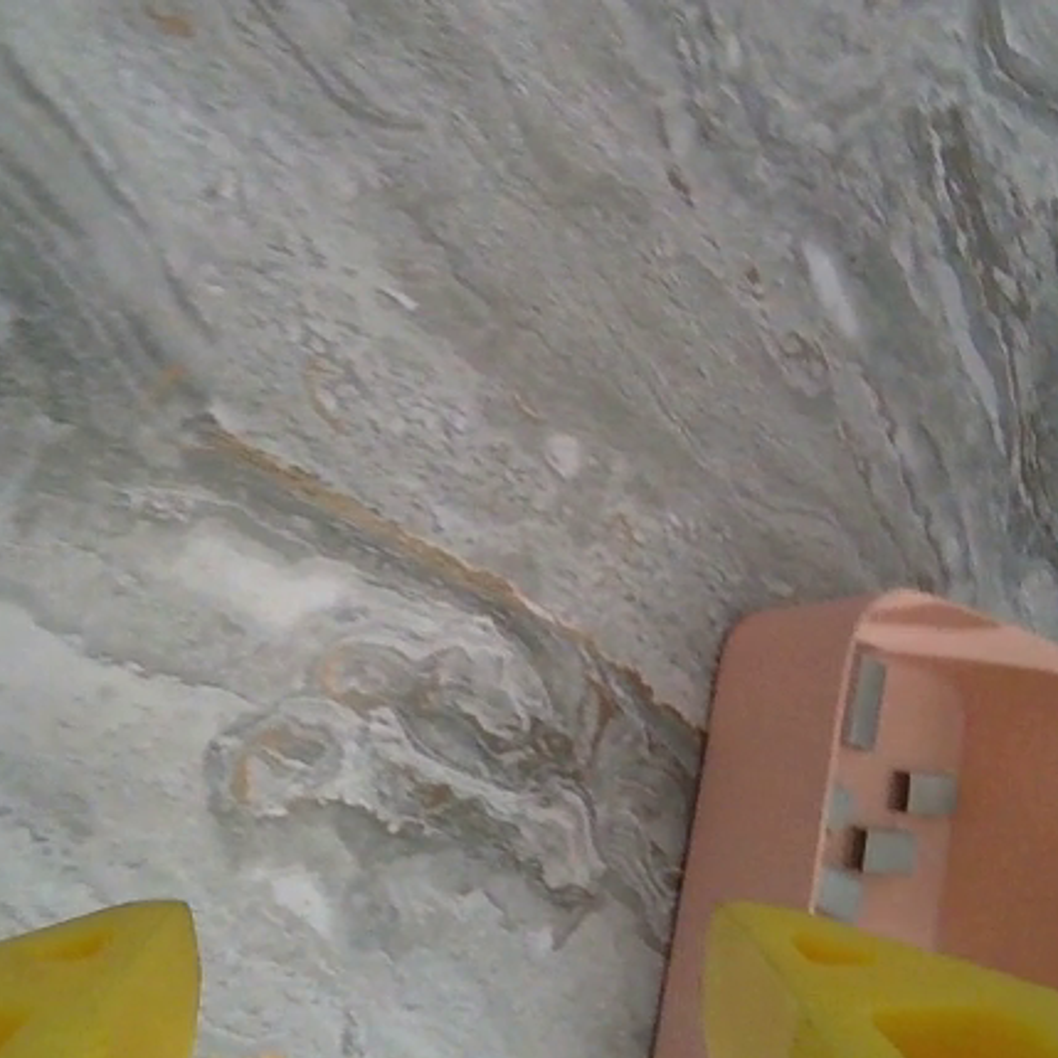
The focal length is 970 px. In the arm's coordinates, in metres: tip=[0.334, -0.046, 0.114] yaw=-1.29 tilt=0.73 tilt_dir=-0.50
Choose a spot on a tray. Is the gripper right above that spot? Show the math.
Tray: at (770, 815)
Where the gripper would land: (157, 804)
Error right in the picture ~ 0.134 m
Error up in the picture ~ -0.011 m
Picture right, in the arm's axes = (cos(yaw), sin(yaw)) = (cos(-1.29), sin(-1.29)) = (0.277, -0.961)
Picture up, in the arm's axes = (-sin(yaw), cos(yaw)) = (0.961, 0.277)
Move = error right * picture right + error up * picture up = 0.134 * (0.277, -0.961) + (-0.011) * (0.961, 0.277) = (0.027, -0.132) m
Target = tip + move = (0.334, -0.046) + (0.027, -0.132) = (0.361, -0.178) m
Distance to move = sqrt(0.027**2 + (-0.132)**2) = 0.135 m
Lined up (within 0.02 m)? 0.135 >= 0.02, so no
